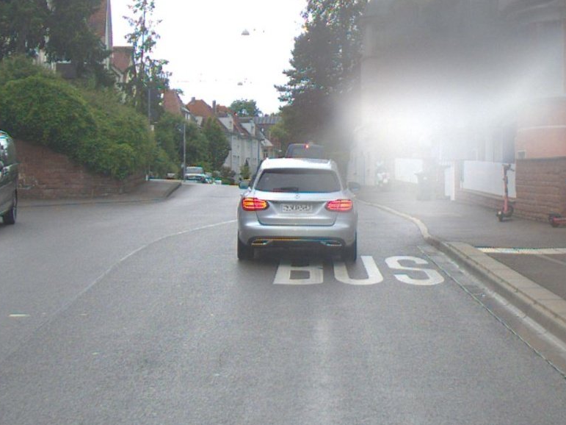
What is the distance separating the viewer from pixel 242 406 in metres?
7.54

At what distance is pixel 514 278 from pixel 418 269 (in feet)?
9.80

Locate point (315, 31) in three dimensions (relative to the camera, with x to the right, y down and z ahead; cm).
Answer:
(190, -1002, 6844)

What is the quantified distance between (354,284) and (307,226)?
2079mm

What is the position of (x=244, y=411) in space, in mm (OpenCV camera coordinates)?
(-239, 1178, 7447)

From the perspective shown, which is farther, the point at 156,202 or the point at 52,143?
the point at 52,143

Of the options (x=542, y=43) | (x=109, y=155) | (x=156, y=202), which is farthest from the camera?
(x=109, y=155)

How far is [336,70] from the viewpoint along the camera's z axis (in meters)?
71.6

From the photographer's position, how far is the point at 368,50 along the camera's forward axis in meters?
61.4

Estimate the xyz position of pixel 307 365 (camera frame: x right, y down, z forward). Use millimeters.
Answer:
(189, 1099, 9045)

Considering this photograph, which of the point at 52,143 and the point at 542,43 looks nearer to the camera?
the point at 542,43

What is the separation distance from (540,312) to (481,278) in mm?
3690

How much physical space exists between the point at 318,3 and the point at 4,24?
28351 millimetres

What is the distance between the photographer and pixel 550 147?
101 feet

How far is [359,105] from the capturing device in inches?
2727

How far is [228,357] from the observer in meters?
9.30

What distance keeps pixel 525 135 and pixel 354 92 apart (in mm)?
37693

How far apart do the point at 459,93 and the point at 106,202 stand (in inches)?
599

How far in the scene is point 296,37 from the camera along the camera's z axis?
72.7 m

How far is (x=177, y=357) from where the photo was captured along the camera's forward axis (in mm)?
9292

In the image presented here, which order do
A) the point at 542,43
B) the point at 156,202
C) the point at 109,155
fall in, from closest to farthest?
the point at 542,43 → the point at 156,202 → the point at 109,155

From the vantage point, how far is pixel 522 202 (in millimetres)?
28414
